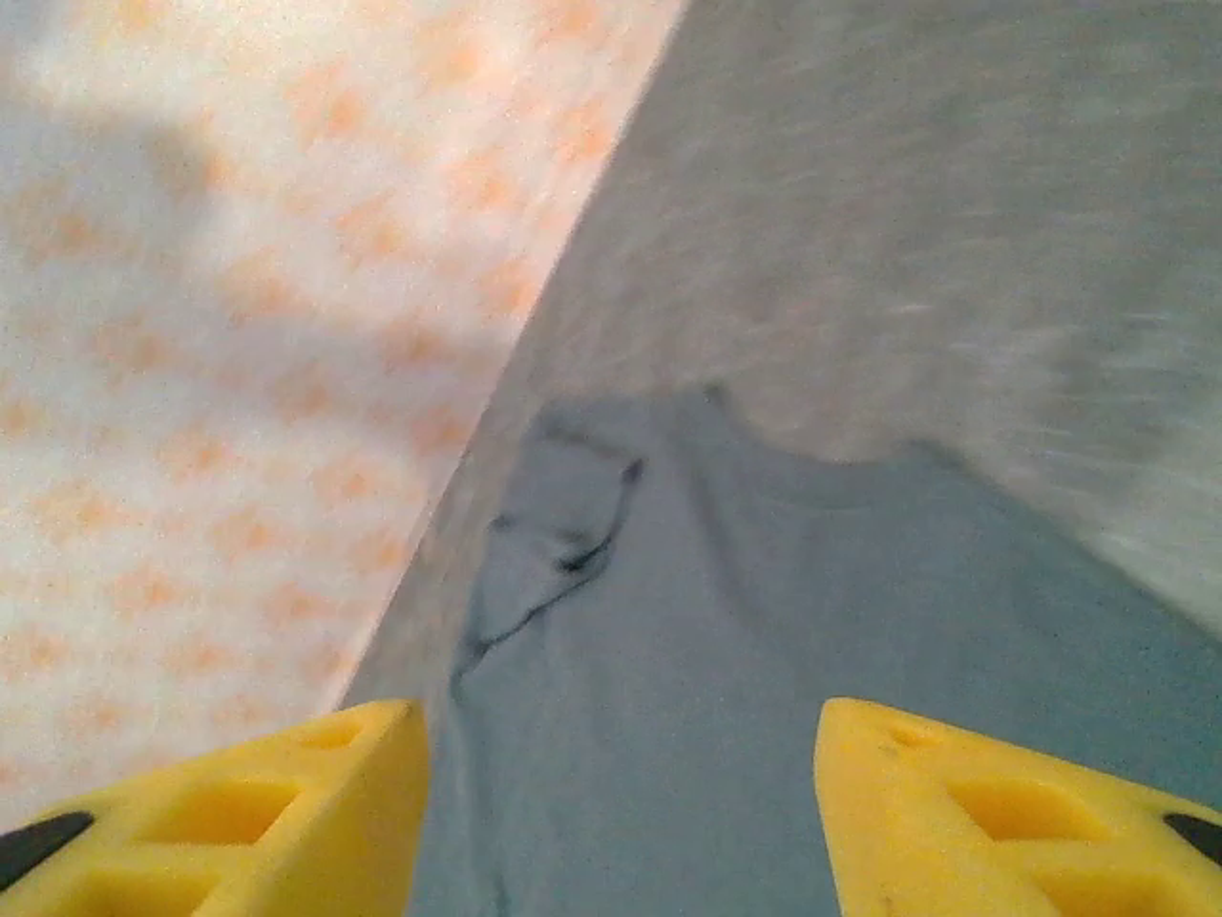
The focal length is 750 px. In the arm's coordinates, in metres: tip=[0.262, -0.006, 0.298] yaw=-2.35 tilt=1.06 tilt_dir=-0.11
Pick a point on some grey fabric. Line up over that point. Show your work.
Grey fabric: at (690, 581)
Where the gripper would land: (1185, 696)
Error right in the picture ≈ -0.244 m
Error up in the picture ≈ 0.064 m
Picture right, in the arm's axes = (cos(yaw), sin(yaw)) = (cos(-2.35), sin(-2.35)) = (-0.703, -0.711)
Picture up, in the arm's axes = (-sin(yaw), cos(yaw)) = (0.711, -0.703)
Move = error right × picture right + error up × picture up = -0.244 × (-0.703, -0.711) + 0.064 × (0.711, -0.703) = (0.217, 0.128) m
Goal = tip + move = (0.262, -0.006) + (0.217, 0.128) = (0.479, 0.122) m
Distance to move = √(0.217² + 0.128²) = 0.252 m
Lined up to begin with (within 0.02 m)? 0.252 ≥ 0.02, so no
